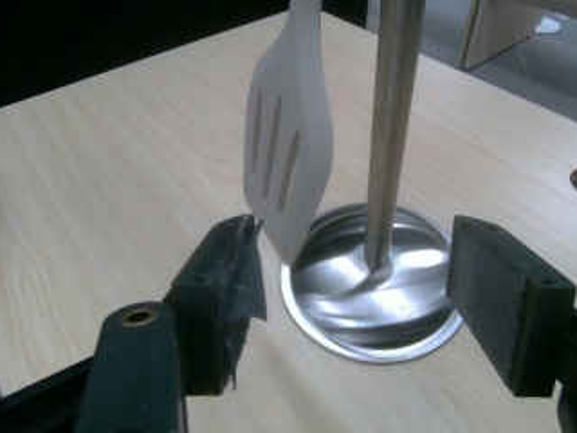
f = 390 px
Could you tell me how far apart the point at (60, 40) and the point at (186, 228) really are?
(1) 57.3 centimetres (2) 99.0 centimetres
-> 1
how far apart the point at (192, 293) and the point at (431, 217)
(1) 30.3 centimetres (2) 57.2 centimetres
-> 1
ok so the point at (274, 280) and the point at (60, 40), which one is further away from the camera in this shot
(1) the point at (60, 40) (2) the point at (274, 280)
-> 1
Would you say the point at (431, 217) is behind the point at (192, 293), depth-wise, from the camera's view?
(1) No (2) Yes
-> 2
